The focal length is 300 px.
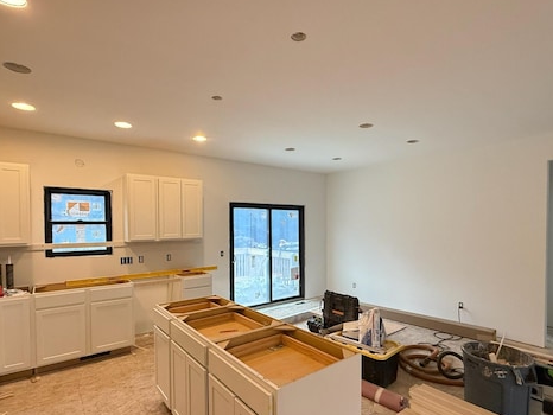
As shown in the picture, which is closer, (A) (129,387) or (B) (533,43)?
(B) (533,43)

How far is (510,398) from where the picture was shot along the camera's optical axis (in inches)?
87.6

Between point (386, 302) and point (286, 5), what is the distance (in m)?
5.47

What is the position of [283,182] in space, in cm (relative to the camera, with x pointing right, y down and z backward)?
(14, -51, -648)

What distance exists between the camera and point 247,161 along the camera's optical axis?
588cm

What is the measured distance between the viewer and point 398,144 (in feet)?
15.3

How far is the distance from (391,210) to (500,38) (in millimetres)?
4052

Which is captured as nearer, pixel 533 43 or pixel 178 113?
pixel 533 43

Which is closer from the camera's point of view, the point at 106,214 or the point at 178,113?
the point at 178,113

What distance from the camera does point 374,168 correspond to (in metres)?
6.21

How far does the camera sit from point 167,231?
180 inches

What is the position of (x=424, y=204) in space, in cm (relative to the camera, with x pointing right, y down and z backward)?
(264, -3, -535)

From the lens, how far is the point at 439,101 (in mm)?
3083

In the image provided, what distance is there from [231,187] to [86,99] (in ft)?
9.66

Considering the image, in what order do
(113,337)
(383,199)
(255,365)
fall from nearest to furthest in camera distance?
(255,365), (113,337), (383,199)

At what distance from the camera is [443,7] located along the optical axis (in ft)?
5.91

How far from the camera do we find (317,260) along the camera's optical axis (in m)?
6.93

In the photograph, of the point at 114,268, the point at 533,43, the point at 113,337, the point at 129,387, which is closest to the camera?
the point at 533,43

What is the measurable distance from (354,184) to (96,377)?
553 cm

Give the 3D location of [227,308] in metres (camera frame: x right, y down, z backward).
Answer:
(-0.44, 0.92, -2.65)

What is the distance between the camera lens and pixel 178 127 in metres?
3.87

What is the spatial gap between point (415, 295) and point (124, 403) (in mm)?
4777

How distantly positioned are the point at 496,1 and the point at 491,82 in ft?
3.72
